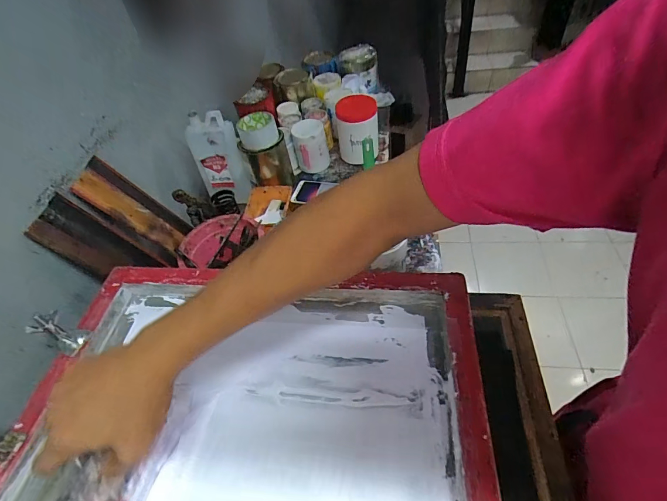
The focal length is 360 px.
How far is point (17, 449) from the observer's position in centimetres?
37.8

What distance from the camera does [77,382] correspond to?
298 millimetres

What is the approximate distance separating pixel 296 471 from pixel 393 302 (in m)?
0.227

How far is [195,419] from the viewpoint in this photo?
41.2cm

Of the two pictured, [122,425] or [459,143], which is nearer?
[459,143]

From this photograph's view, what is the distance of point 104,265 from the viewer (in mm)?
610

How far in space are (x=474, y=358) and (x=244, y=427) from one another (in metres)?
0.264

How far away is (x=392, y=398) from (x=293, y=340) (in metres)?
0.140

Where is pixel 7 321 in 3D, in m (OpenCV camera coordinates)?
(-0.471, 0.102, 0.523)

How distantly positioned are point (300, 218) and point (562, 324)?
4.623ft

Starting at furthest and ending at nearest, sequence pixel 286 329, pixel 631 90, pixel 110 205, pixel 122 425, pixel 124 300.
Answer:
pixel 110 205, pixel 124 300, pixel 286 329, pixel 122 425, pixel 631 90

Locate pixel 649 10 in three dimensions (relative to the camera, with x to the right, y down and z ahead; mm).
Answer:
(146, -111, 167)

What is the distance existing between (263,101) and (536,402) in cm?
87.6

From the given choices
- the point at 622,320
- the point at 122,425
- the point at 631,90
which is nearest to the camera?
the point at 631,90

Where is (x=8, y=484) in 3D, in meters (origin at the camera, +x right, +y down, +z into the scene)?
(-0.326, 0.235, 0.363)

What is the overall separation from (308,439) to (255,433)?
58mm

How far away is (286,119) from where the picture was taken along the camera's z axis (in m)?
0.972

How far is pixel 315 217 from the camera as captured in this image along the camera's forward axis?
0.302 meters

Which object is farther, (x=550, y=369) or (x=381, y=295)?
(x=550, y=369)

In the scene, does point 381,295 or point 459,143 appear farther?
point 381,295

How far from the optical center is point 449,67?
2126 millimetres

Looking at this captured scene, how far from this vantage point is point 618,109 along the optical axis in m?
0.182

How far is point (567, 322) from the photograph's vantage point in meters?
1.355
